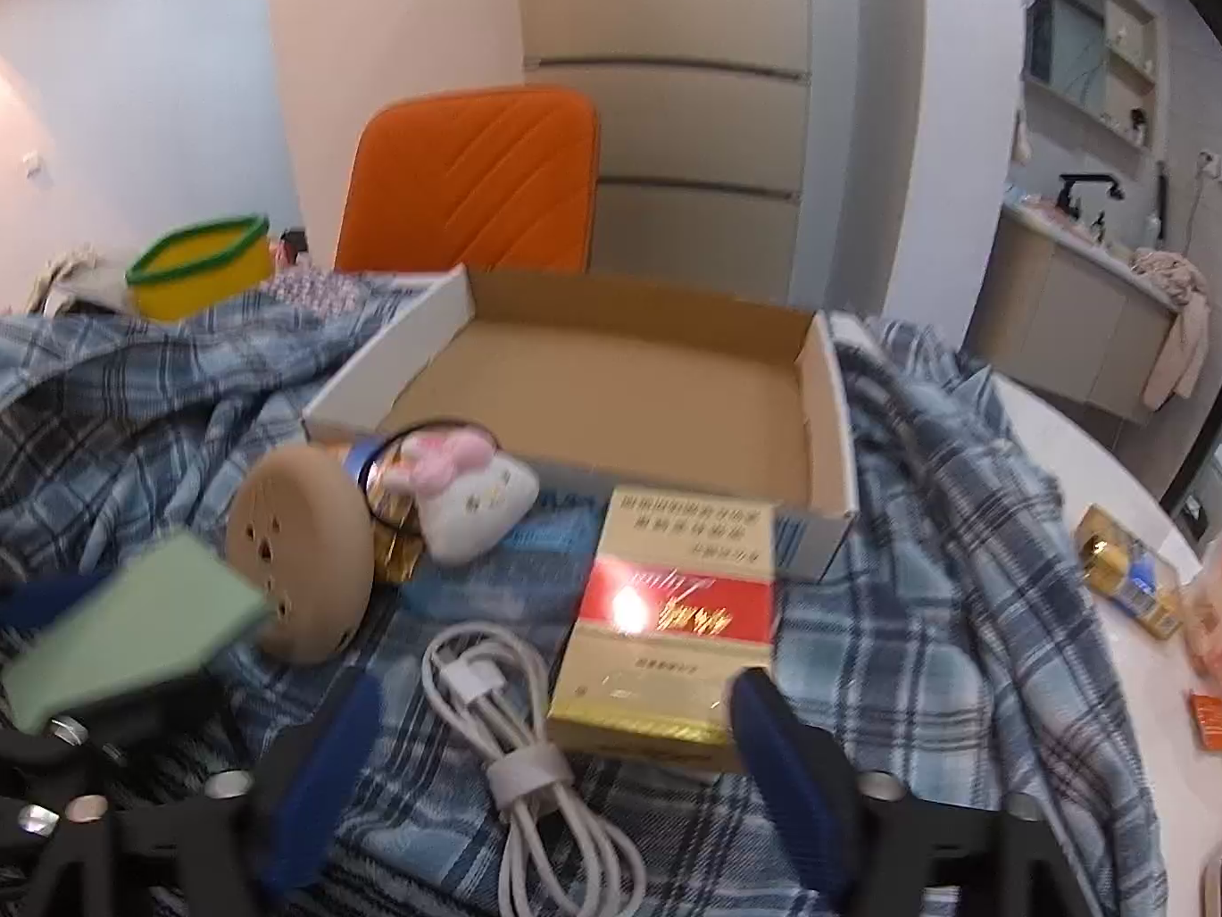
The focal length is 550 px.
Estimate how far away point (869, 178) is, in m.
0.97
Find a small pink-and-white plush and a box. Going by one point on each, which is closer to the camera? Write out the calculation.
Small pink-and-white plush: pixel (473, 494), depth ≈ 17.1 cm
Box: pixel (607, 381), depth ≈ 31.0 cm
Compare the depths: 17.1 < 31.0
Closer to the camera: small pink-and-white plush
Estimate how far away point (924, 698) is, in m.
0.16
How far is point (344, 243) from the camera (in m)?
0.60
